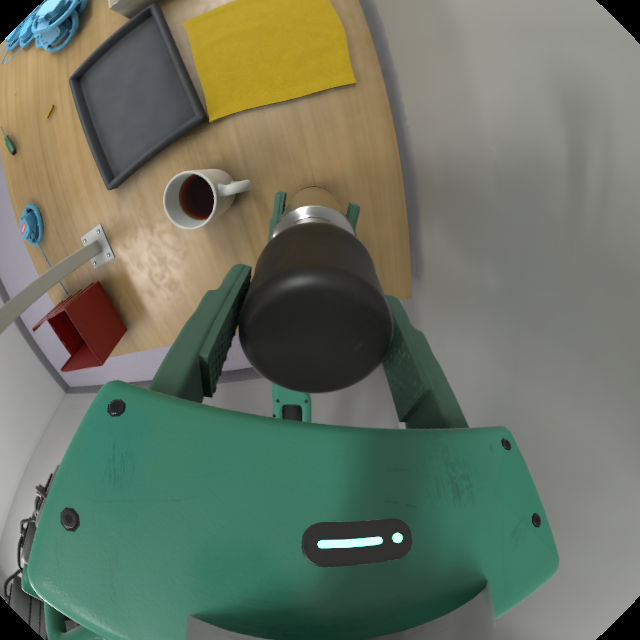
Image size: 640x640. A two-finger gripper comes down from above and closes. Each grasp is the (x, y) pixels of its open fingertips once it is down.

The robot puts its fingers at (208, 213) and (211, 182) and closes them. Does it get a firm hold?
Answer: No

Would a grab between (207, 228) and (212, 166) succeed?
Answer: Yes

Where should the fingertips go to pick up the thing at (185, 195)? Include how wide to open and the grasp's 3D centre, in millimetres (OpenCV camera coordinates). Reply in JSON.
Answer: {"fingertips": [[198, 164], [214, 224]], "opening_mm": 90, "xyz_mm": [-154, -170, 293]}

